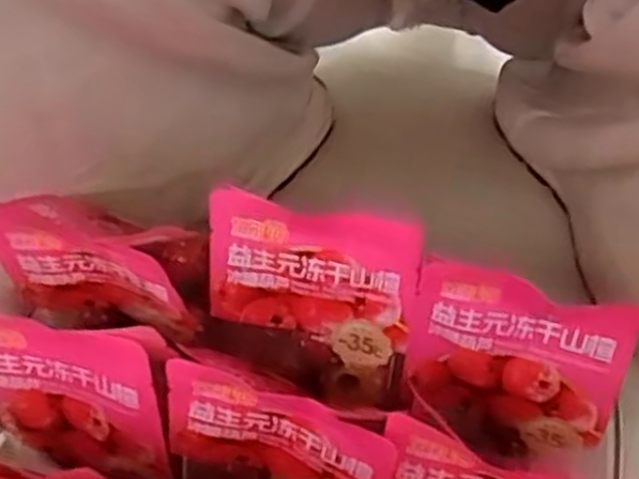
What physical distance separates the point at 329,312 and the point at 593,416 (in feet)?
0.35

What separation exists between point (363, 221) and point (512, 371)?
0.08 m

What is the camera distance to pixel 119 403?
0.931ft

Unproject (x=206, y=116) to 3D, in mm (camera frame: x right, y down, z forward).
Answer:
(-55, -60, 387)

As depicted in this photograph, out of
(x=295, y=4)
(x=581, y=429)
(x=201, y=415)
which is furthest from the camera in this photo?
(x=295, y=4)

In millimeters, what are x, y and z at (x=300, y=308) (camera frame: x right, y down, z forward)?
(-8, 27, 313)

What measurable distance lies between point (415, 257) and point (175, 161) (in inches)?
5.95

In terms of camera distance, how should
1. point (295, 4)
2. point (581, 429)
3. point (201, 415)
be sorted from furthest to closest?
point (295, 4) > point (581, 429) > point (201, 415)

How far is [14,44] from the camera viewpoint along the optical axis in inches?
10.03

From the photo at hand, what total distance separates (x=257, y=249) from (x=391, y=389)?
0.267 feet

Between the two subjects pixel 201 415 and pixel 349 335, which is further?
pixel 349 335

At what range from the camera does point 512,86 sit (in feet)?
1.61

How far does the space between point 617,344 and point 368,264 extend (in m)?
0.09

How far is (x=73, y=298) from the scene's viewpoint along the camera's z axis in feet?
1.08

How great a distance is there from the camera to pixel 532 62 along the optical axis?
0.48m

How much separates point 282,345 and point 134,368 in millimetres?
96

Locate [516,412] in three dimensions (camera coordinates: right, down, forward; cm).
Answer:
(7.8, 6.8, 31.0)

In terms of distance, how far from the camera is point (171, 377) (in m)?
0.26

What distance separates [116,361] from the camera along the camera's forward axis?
0.889ft

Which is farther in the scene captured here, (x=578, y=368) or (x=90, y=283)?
(x=90, y=283)

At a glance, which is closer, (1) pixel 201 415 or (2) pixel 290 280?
(1) pixel 201 415

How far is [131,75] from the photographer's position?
0.32 metres

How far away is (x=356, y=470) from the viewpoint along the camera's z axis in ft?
0.86
